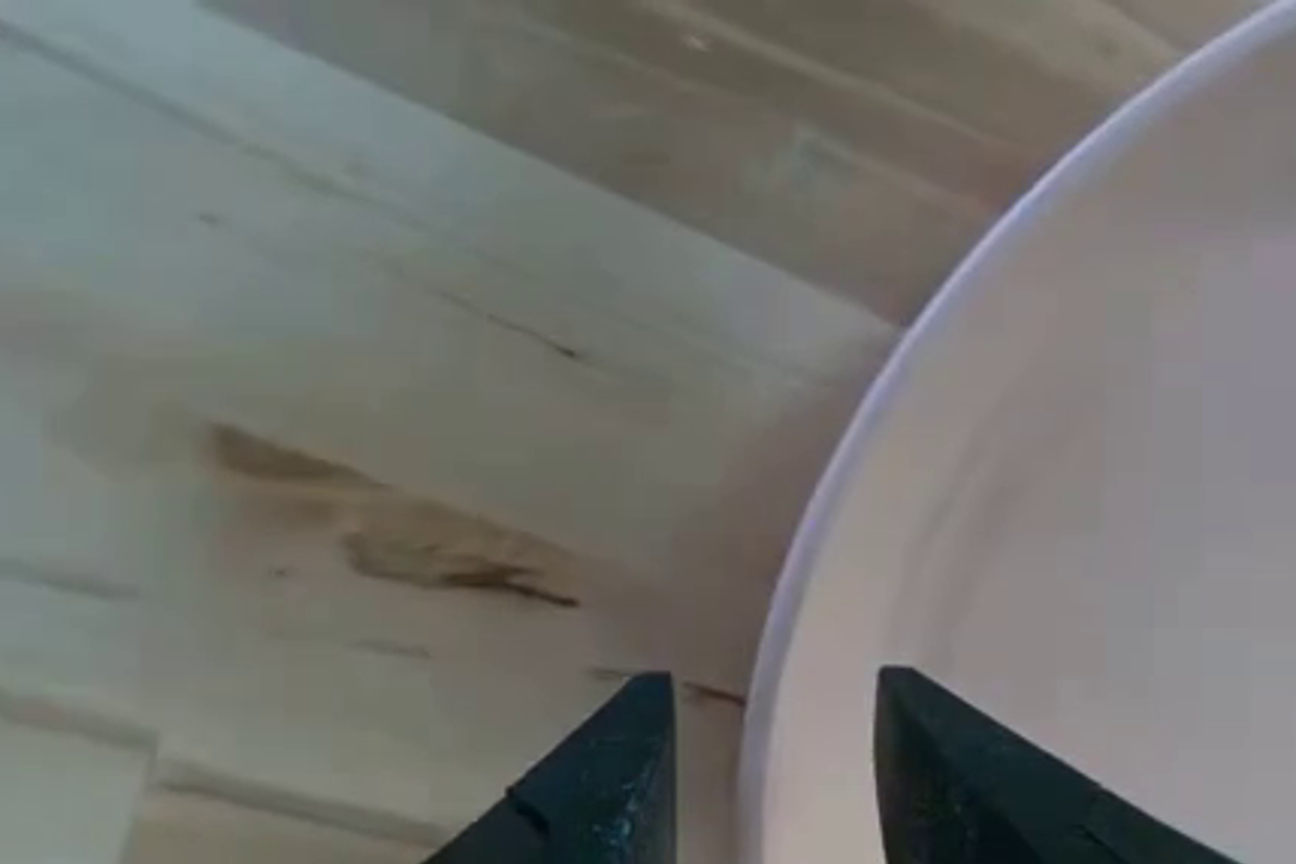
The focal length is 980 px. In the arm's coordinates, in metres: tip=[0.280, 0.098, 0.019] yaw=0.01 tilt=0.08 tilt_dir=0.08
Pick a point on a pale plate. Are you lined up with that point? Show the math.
Pale plate: pixel (1225, 509)
Going straight down, the gripper lands at: (753, 639)
Error right in the picture ≈ 0.070 m
Error up in the picture ≈ 0.012 m
Picture right, in the arm's axes = (cos(yaw), sin(yaw)) = (cos(0.01), sin(0.01)) = (1.000, 0.010)
Picture up, in the arm's axes = (-sin(yaw), cos(yaw)) = (-0.010, 1.000)
Move = error right × picture right + error up × picture up = 0.070 × (1.000, 0.010) + 0.012 × (-0.010, 1.000) = (0.070, 0.013) m
Goal = tip + move = (0.280, 0.098) + (0.070, 0.013) = (0.350, 0.111) m
Distance to move = √(0.070² + 0.013²) = 0.071 m
Lined up (within 0.02 m)? 0.071 ≥ 0.02, so no
